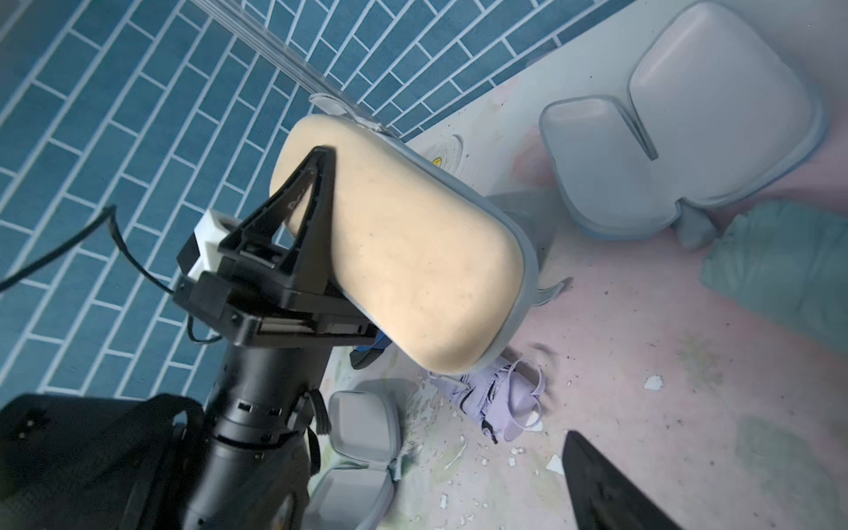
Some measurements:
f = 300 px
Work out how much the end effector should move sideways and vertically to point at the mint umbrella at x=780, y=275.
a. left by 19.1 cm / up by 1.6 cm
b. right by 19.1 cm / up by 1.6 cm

b

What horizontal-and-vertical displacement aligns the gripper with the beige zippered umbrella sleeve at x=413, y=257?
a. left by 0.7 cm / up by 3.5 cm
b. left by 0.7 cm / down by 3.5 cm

a

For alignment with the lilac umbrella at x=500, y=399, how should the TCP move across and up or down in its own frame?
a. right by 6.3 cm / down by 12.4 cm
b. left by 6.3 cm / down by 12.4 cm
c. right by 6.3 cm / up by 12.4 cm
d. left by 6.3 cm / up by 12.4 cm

a

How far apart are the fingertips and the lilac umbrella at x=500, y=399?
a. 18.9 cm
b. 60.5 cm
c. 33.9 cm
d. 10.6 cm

a

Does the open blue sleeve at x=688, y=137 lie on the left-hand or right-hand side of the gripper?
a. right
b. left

a

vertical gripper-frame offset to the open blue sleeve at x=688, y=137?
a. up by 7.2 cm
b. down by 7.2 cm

a

